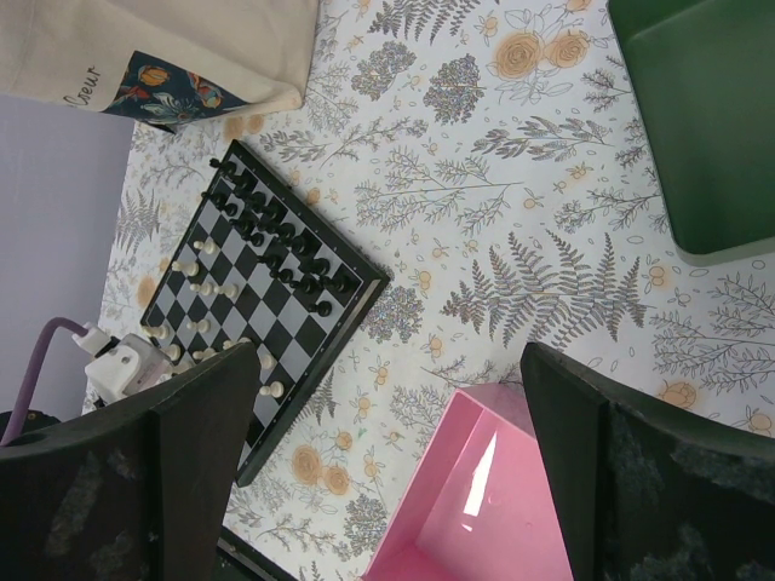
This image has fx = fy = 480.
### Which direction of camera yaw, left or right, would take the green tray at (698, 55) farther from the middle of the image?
left

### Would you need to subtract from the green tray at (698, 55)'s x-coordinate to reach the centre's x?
yes

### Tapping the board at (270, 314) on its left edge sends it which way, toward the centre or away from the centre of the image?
toward the centre

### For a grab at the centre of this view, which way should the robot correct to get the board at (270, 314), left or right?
left

